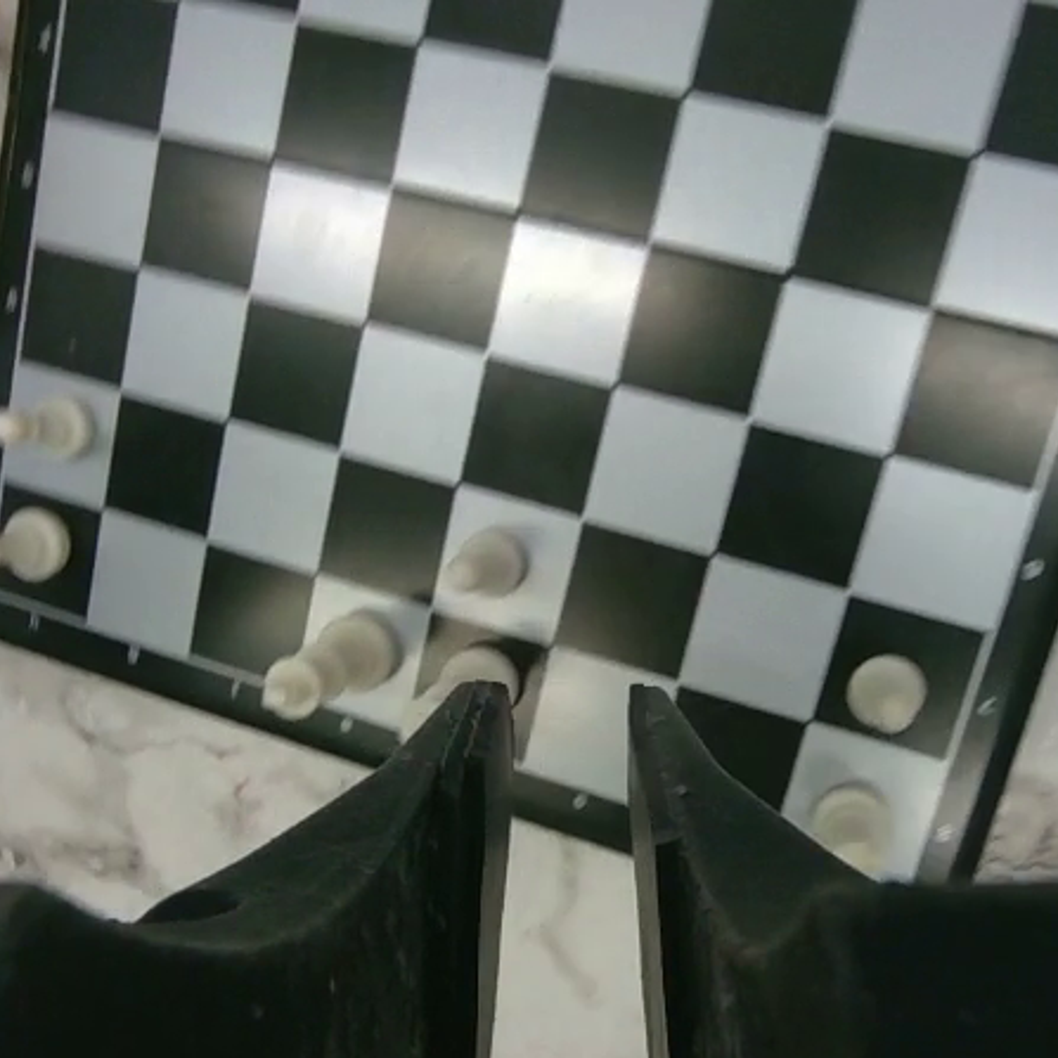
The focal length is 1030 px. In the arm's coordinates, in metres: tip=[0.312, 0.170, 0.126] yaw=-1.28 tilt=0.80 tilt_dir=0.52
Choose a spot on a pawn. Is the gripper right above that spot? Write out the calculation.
Pawn: pixel (29, 550)
Where the gripper would land: (670, 615)
Error right in the image ≈ -0.168 m
Error up in the image ≈ 0.014 m
Image right, in the arm's axes = (cos(yaw), sin(yaw)) = (cos(-1.28), sin(-1.28)) = (0.287, -0.958)
Image up, in the arm's axes = (-sin(yaw), cos(yaw)) = (0.958, 0.287)
Move = error right × image right + error up × image up = -0.168 × (0.287, -0.958) + 0.014 × (0.958, 0.287) = (-0.035, 0.165) m
New position = tip + move = (0.312, 0.170) + (-0.035, 0.165) = (0.277, 0.335) m
Length of the move = √((-0.035)² + 0.165²) = 0.169 m
Lined up (within 0.02 m)? 0.169 ≥ 0.02, so no
